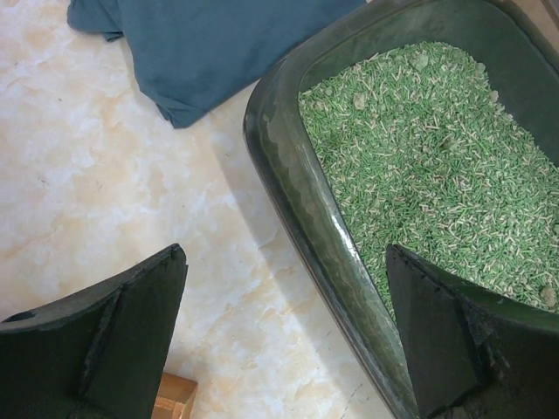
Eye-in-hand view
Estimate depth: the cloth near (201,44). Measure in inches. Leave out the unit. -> 12.1
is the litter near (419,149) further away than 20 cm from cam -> Yes.
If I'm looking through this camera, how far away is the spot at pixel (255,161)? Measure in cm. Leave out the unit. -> 26.0
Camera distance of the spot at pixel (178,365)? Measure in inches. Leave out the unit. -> 11.3
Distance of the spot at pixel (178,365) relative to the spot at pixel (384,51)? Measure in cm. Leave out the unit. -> 33.9
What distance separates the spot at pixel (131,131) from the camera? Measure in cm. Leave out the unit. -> 31.9
